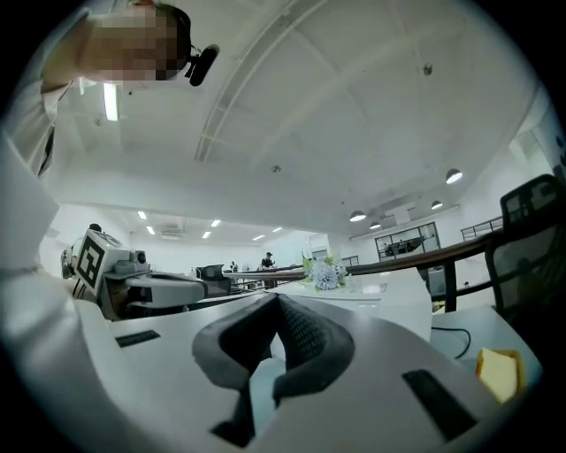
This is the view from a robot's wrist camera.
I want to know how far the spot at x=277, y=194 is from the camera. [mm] approximately 3672mm
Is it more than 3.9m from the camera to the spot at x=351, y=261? yes
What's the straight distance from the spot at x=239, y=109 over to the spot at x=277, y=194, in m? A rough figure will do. approximately 2.26m
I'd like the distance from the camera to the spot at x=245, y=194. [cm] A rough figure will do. approximately 309cm
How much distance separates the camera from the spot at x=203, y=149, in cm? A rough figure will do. approximately 221cm
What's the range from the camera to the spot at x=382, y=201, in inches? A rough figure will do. approximately 205in
